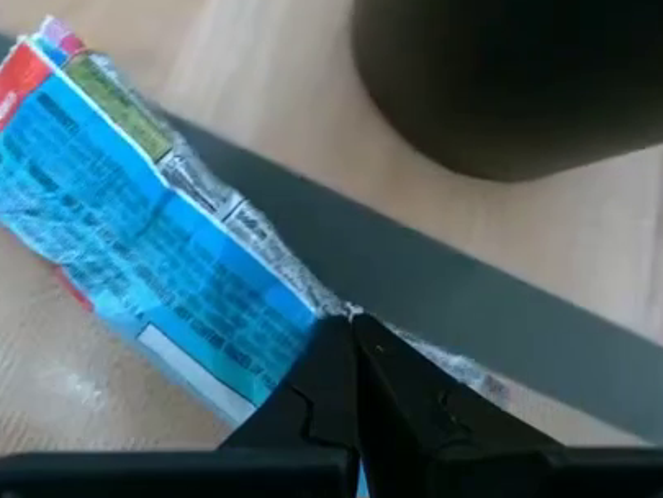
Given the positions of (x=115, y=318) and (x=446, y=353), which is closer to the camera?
(x=115, y=318)

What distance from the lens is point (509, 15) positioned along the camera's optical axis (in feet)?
0.308

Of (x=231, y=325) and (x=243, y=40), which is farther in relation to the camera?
(x=243, y=40)

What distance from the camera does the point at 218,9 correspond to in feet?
0.463

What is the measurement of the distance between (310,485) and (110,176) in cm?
8.7

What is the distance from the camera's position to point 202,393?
4.19 inches

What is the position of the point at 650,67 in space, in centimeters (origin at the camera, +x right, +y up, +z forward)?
(5.2, 3.0, 8.9)

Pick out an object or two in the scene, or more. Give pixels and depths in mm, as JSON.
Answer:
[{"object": "granola bar", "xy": [130, 218], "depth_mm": 105}]

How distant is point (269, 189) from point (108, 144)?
42 millimetres

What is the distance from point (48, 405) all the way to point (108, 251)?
0.120 ft

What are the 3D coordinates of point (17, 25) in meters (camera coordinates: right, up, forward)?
(-0.078, 0.055, 0.124)

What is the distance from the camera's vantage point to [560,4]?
0.086m

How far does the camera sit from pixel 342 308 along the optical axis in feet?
0.399

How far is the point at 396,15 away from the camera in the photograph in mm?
119

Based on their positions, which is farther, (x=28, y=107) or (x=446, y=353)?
(x=446, y=353)

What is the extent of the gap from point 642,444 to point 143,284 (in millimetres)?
134

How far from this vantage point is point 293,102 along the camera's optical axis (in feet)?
0.463

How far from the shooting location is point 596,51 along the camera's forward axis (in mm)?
90
